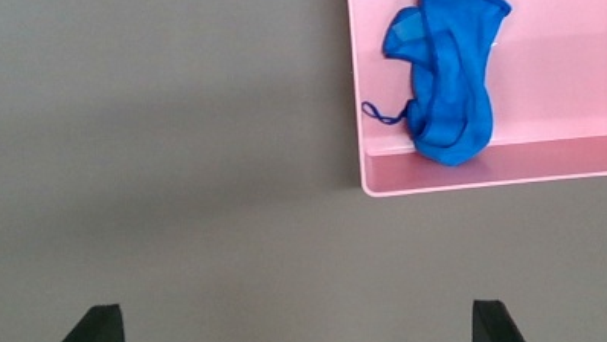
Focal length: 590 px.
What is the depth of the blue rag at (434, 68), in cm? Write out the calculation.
Physical size ≈ 10.9 cm
Opposite edges: (384, 51), (483, 85)
Apparent size = √((483 − 384)² + (85 − 51)²) = 105 px
Distance = focal length × physical size ÷ apparent size = 590 × 10.9 ÷ 105 = 61.2 cm
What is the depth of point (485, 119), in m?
0.613
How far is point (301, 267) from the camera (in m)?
0.676
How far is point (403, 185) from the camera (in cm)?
57.9
